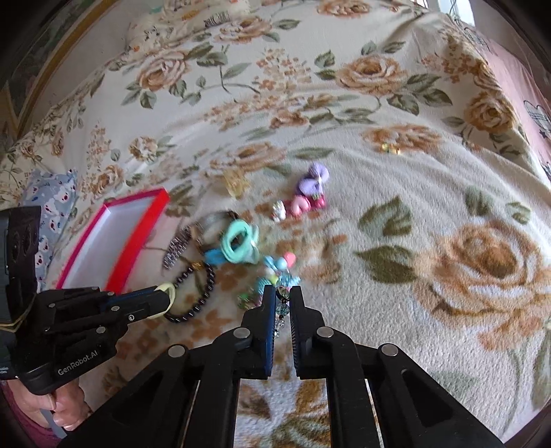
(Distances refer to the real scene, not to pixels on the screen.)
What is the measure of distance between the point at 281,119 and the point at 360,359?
0.467 m

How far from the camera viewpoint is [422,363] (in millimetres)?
92

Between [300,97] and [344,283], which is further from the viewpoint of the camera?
[300,97]

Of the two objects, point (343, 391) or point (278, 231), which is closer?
point (343, 391)

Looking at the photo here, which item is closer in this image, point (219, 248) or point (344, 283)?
point (344, 283)

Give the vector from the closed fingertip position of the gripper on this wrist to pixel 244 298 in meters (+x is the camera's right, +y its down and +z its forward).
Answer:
(-0.030, 0.015, 0.039)

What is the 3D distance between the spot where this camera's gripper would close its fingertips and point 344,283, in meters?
0.055

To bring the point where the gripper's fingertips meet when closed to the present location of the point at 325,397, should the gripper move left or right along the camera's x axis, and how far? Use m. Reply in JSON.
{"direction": "right", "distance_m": 0.027}

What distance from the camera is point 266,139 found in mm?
371

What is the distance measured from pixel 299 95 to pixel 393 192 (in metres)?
0.402

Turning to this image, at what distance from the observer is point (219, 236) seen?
23.7 centimetres

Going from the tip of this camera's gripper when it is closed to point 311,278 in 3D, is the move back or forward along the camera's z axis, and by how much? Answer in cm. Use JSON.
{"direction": "forward", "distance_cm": 3.8}

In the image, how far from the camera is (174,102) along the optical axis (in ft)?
1.488

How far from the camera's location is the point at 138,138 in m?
0.480

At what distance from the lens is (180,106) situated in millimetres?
461

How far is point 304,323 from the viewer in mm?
88

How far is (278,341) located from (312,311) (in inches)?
2.15

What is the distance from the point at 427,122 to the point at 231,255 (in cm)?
45.7

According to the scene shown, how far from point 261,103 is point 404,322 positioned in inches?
21.75

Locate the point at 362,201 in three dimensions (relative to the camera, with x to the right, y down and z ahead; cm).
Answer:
(8.6, -3.6, 20.7)

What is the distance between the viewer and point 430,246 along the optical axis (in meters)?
0.151

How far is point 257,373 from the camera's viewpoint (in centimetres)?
6.7

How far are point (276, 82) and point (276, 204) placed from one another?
1.347 ft

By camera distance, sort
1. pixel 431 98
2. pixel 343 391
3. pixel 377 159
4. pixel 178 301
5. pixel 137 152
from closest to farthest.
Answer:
pixel 343 391
pixel 178 301
pixel 377 159
pixel 431 98
pixel 137 152

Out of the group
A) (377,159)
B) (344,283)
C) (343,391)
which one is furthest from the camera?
(377,159)

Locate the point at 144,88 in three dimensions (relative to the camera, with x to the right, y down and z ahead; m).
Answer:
(-0.395, -0.432, 0.412)

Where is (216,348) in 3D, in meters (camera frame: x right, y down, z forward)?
(-0.024, 0.042, 0.069)
